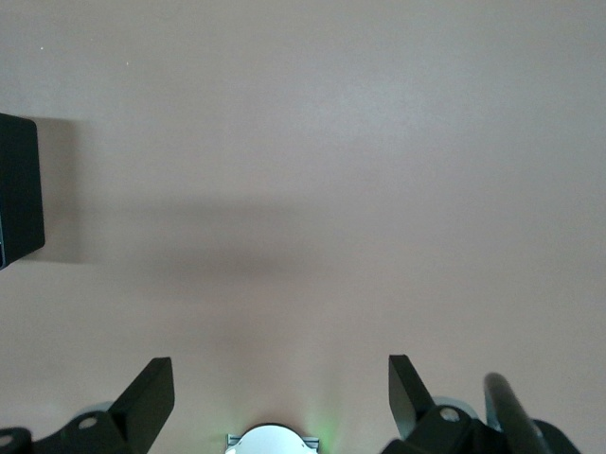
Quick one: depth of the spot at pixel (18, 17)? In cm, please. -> Around 58.0 centimetres.
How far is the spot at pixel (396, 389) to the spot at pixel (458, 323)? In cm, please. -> It comes to 60.3 centimetres.
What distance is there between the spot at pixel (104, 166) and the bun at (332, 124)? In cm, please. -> I can't answer that: there isn't a bun in the photo.
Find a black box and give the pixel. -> (20, 188)
